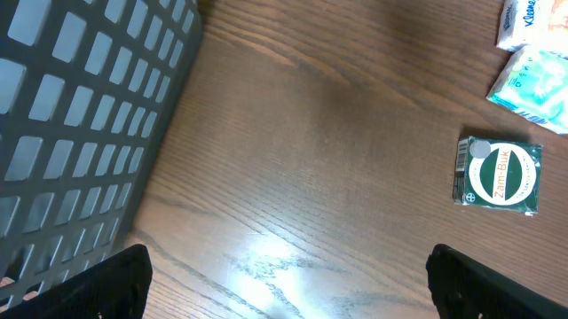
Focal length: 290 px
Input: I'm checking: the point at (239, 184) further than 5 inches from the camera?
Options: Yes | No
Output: Yes
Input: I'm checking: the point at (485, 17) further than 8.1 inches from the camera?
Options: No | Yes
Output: Yes
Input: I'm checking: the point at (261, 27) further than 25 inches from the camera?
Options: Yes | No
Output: No
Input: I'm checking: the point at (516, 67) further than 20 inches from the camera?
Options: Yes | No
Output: No
